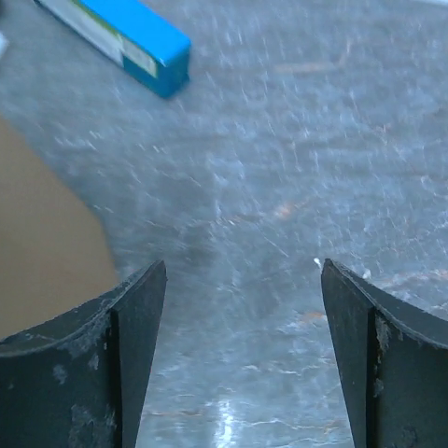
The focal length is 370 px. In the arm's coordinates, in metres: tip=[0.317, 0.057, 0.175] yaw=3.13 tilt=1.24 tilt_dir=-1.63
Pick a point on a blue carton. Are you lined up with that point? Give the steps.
Blue carton: pixel (123, 28)
Going straight down, the gripper lands at: (216, 316)
Gap right in the picture ≈ -0.092 m
Gap up in the picture ≈ 0.248 m
Picture right, in the arm's axes = (cos(yaw), sin(yaw)) = (cos(3.13), sin(3.13)) = (-1.000, 0.012)
Picture up, in the arm's axes = (-sin(yaw), cos(yaw)) = (-0.012, -1.000)
Move = gap right · picture right + gap up · picture up = -0.092 · (-1.000, 0.012) + 0.248 · (-0.012, -1.000) = (0.089, -0.249) m
Target = tip + move = (0.317, 0.057) + (0.089, -0.249) = (0.406, -0.192) m
Distance to move = √(0.089² + (-0.249)²) = 0.264 m
Lined up (within 0.02 m)? 0.264 ≥ 0.02, so no
